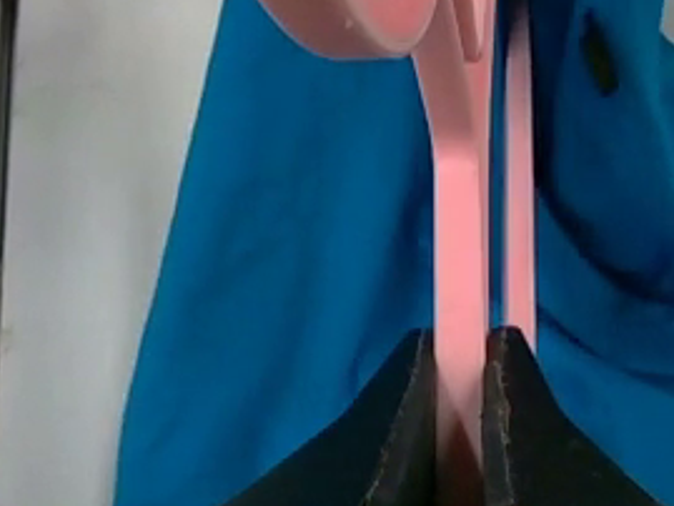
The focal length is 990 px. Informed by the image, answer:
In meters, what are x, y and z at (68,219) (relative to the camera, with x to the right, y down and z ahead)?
(-0.119, -0.016, 0.472)

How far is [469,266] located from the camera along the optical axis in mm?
138

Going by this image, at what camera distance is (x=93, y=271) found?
0.45 meters

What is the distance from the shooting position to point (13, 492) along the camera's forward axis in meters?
0.39

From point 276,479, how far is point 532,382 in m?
0.04

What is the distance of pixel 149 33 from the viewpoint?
0.56 metres

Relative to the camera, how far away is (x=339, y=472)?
9.3 cm

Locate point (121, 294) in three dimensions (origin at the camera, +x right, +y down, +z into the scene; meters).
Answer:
(-0.089, 0.017, 0.442)

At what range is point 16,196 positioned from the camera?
0.48 m

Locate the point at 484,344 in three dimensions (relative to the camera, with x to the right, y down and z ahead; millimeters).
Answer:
(20, 12, 130)

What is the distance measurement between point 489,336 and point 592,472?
47 mm

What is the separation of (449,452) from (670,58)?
17.69 inches

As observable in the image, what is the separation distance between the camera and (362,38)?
83 mm

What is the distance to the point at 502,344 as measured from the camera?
5.23 inches

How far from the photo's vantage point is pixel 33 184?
487mm
